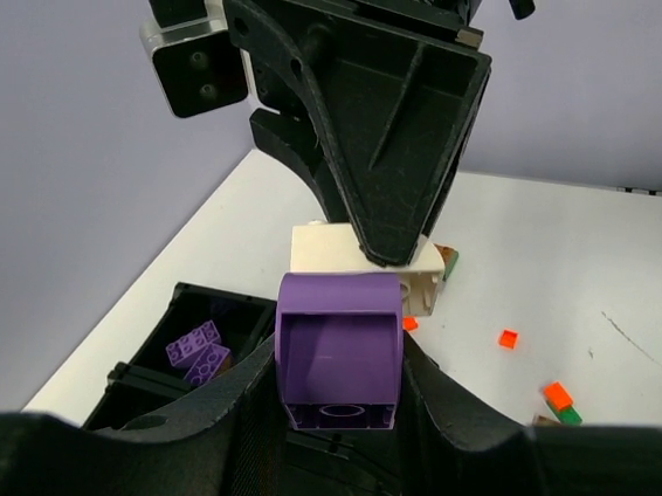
Input: Suppose the frame were flipped horizontally; would the purple lego seen at [338, 322] then be leftward of the small orange lego seen at [508, 339]?
Output: No.
Input: To stop the small orange lego seen at [508, 339] from being pushed sideways into the purple lego seen at [338, 322], which side of the small orange lego seen at [508, 339] should a stopper go on, right or left, as the camera sees it?
Output: Left.
Input: If a photographer sorted just the purple lego seen at [338, 322] and the small orange lego seen at [508, 339] into near and far layers, would the purple lego seen at [338, 322] go in the background or the foreground?
Output: The foreground.
